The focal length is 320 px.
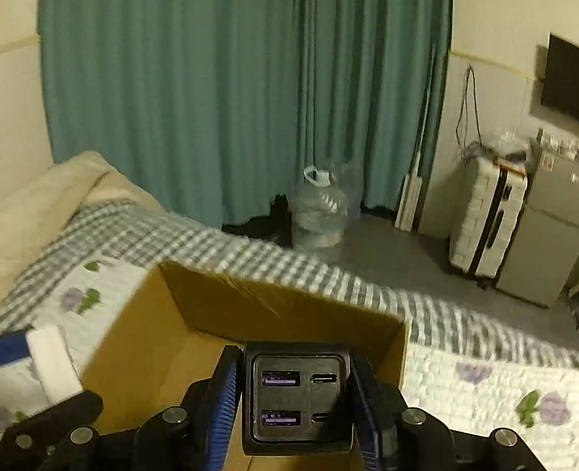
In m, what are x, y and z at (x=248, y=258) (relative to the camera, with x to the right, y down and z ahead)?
(-0.058, 0.032, 0.450)

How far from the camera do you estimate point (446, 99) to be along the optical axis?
1.565 meters

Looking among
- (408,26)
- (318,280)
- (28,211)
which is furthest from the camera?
(408,26)

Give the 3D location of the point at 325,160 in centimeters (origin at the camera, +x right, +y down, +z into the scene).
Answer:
(24.4, -51.5, 215.1)

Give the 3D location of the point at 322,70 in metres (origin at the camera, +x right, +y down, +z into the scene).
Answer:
(0.210, -1.079, 1.880)

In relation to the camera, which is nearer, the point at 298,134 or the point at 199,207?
the point at 199,207

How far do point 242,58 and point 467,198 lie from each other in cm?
131.6

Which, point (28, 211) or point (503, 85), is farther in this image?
point (503, 85)

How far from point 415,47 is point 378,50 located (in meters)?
0.227

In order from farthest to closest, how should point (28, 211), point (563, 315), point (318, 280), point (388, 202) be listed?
point (388, 202), point (563, 315), point (28, 211), point (318, 280)

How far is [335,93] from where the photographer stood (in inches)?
75.41

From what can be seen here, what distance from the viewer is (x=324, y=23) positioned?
1717 millimetres

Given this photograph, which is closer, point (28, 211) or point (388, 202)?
point (28, 211)

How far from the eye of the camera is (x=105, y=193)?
0.645 metres

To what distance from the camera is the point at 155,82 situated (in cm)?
108.8

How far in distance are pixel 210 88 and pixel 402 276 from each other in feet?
4.329

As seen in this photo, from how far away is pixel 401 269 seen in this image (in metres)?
1.641

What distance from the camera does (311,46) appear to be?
1.802 m

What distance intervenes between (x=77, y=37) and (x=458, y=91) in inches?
71.41

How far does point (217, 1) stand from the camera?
1.153m

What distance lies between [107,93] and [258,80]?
0.880 meters

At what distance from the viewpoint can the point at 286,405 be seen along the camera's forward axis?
0.316ft

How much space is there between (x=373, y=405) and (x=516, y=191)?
5.013 ft
